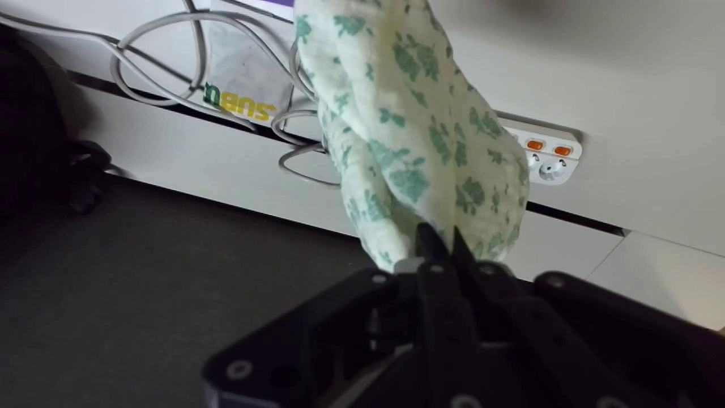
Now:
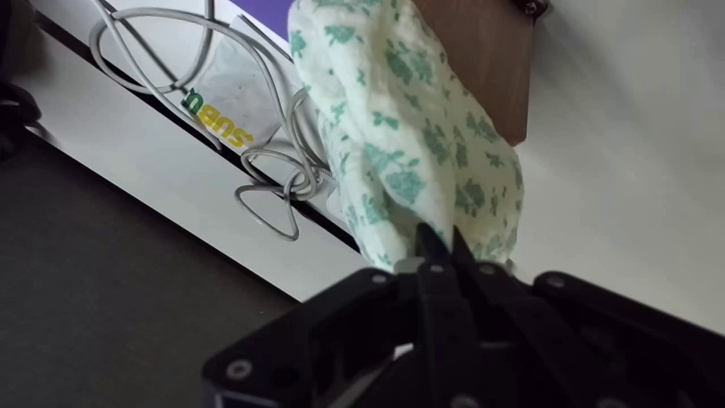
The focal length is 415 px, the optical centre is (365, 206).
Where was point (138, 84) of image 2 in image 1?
[164, 98]
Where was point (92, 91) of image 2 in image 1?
[135, 121]
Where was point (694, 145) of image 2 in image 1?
out of view
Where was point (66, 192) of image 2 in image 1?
[154, 213]
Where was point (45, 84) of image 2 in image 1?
[102, 130]
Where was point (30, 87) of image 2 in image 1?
[93, 137]
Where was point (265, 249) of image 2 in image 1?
[331, 205]
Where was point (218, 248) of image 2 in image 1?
[292, 219]
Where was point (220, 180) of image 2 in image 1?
[264, 157]
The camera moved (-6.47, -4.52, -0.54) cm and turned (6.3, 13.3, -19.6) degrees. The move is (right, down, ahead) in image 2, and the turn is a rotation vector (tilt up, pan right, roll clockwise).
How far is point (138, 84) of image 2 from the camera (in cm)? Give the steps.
In image 1: (164, 98)
Lens distortion: small
Corrected for the turn = (164, 98) rotated by (-6.3, -13.3, 19.6) degrees = (88, 49)
Parallax in x = 88 − 138 = -50 px
Pixels from centre = 88 − 365 = -277 px
Depth = (focal length × move right − pixels from centre × move ahead) ÷ parallax = (415 × (-6.47) − (-277) × (-0.54)) ÷ (-50) = (-2685.05 − 149.58) ÷ (-50) = -2834.63 ÷ (-50) = 56.7 cm
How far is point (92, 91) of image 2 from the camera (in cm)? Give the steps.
In image 1: (135, 121)
Lens distortion: small
Corrected for the turn = (135, 121) rotated by (-6.3, -13.3, 19.6) degrees = (43, 58)
Parallax in x = 43 − 92 = -49 px
Pixels from centre = 43 − 365 = -322 px
Depth = (focal length × move right − pixels from centre × move ahead) ÷ parallax = (415 × (-6.47) − (-322) × (-0.54)) ÷ (-49) = (-2685.05 − 173.88) ÷ (-49) = -2858.93 ÷ (-49) = 58.3 cm
